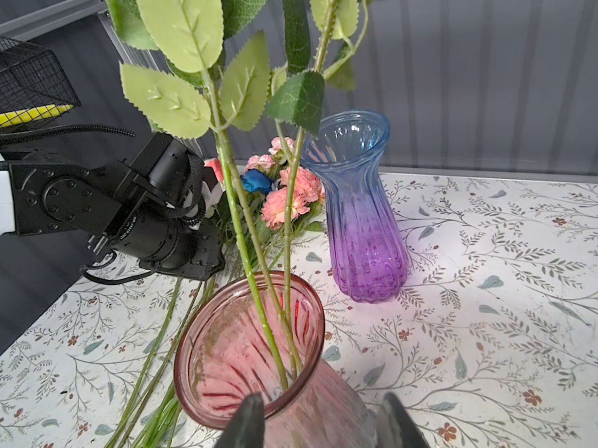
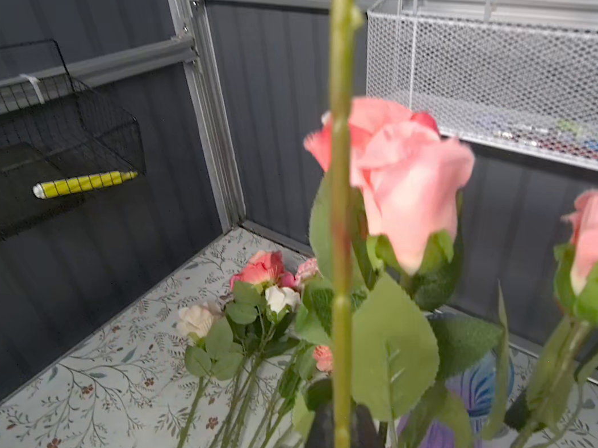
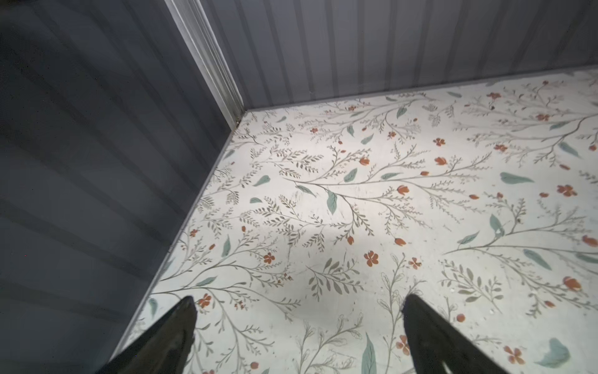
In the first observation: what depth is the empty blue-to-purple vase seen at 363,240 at 38.1 cm
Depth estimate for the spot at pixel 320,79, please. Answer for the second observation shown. 61.9 cm
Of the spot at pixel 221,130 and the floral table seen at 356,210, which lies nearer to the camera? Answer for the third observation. The floral table seen at 356,210
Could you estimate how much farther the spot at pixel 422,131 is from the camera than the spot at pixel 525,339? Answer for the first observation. 24.1 cm
